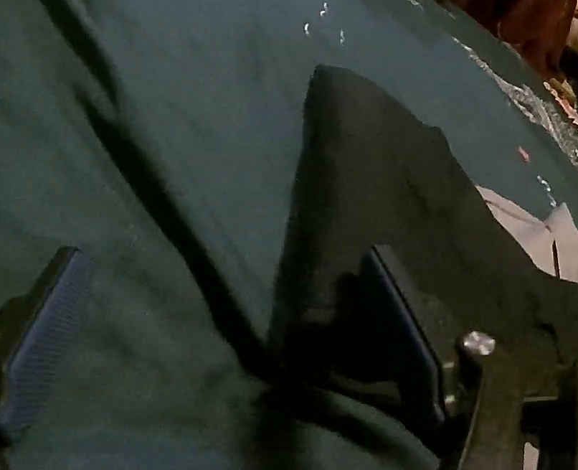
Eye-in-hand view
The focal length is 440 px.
Input: Is pixel (149, 209) more distant from the camera than 30 cm? Return JSON.
Output: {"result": false}
Input: Is pixel (404, 95) or pixel (113, 294) the nearer one? Return JSON.
Output: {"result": "pixel (113, 294)"}
Input: camera to pixel (124, 303) distance pls
Answer in cm. Return JSON.
Output: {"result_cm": 11.1}
Input: Relative to the camera, is pixel (186, 183) nearer than pixel (343, 44)? Return JSON.
Output: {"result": true}
Input: how far pixel (61, 428) from pixel (113, 294)
Answer in cm. Return JSON.
Output: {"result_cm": 3.9}
Input: What is the depth value of pixel (61, 428)? Answer in cm. Return JSON.
Output: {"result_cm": 8.5}
